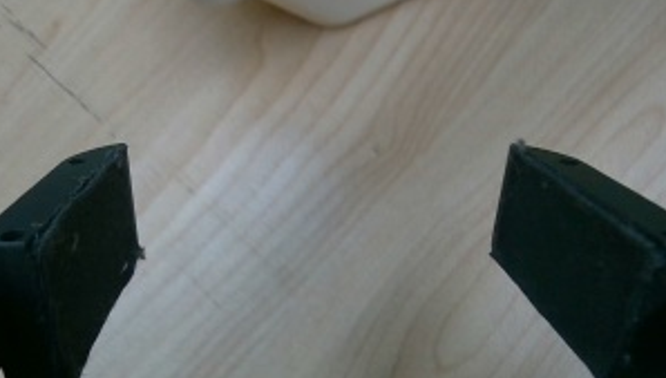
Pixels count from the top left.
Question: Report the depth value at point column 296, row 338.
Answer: approx. 6.1 inches

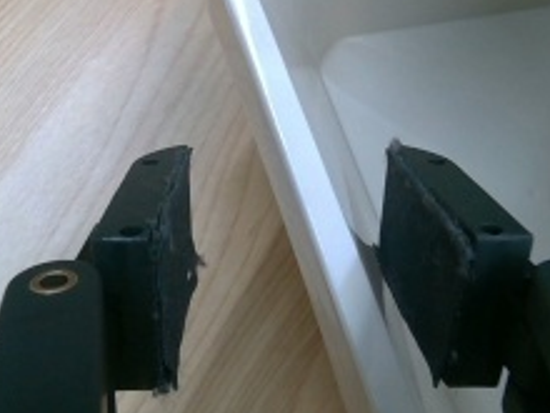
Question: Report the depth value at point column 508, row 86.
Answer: approx. 7.0 inches

